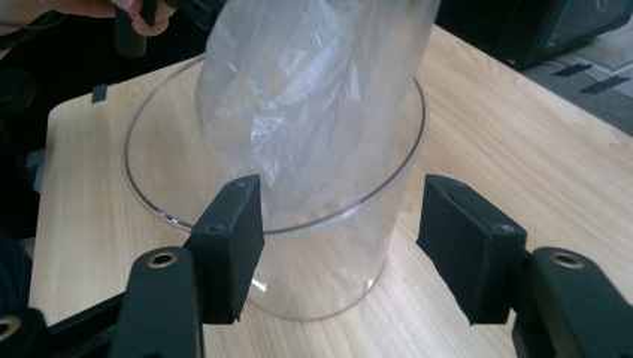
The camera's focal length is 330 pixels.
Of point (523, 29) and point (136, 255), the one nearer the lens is point (136, 255).
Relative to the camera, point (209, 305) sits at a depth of 7.4 cm.
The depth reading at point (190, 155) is 21.5 cm.
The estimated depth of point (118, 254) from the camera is 31.3 cm.
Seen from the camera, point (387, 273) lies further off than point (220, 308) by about 19.8 cm.
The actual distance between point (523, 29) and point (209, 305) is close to 153.8 cm.
